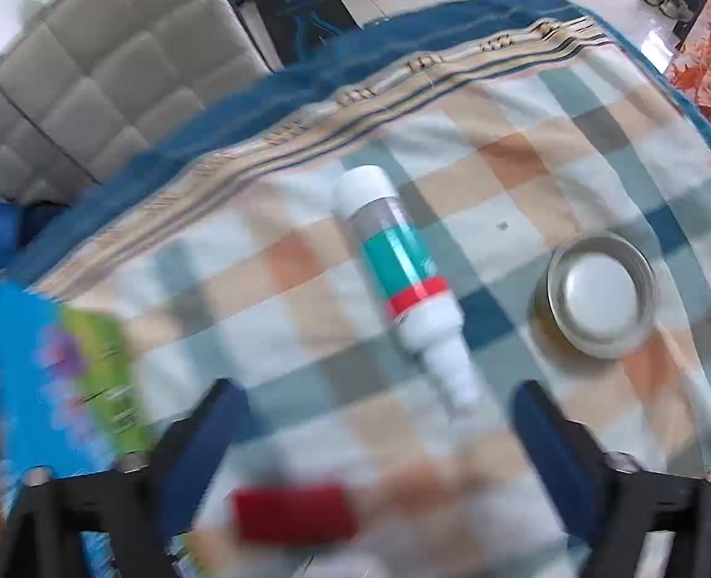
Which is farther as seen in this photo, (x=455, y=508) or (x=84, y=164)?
(x=84, y=164)

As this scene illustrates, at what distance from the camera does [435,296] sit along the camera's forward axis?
7.21 inches

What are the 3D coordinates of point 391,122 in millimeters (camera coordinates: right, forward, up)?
(23, 226, 107)

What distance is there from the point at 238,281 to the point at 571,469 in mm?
207

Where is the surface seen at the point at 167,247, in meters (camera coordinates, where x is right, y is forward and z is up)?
(-0.135, 0.245, 0.029)

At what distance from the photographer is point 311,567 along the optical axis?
170 millimetres

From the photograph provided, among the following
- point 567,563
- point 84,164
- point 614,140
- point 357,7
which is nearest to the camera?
point 567,563

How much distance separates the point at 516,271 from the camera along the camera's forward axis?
0.199 meters

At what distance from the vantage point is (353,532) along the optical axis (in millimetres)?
181

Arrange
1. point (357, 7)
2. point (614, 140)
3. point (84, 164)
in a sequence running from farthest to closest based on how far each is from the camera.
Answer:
point (357, 7) > point (84, 164) > point (614, 140)

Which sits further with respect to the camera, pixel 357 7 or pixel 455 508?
pixel 357 7

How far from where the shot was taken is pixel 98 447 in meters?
0.161

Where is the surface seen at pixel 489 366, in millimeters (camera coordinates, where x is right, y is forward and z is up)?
(71, 191, -42)

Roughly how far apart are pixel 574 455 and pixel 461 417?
12.3cm

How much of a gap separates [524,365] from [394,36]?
0.798 ft

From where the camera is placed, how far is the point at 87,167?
57.5 centimetres

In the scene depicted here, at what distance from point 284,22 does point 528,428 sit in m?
1.478

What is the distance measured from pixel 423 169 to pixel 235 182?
12.5 centimetres

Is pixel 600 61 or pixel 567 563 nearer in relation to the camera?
pixel 567 563

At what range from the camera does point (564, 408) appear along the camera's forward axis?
17.6 cm

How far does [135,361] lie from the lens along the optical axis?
0.232m

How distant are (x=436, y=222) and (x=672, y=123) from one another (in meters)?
0.194

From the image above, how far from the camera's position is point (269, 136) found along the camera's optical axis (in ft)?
0.795
